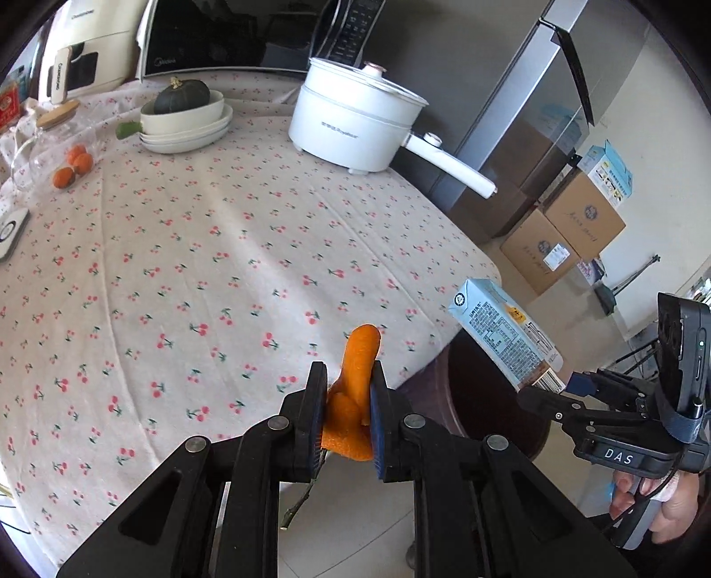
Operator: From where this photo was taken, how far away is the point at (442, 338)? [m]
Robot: Approx. 0.287 meters.
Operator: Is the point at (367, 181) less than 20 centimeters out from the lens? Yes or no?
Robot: No.
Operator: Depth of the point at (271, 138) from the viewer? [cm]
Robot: Approx. 43.8 centimeters.
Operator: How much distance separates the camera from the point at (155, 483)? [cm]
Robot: Approx. 4.4 centimeters.
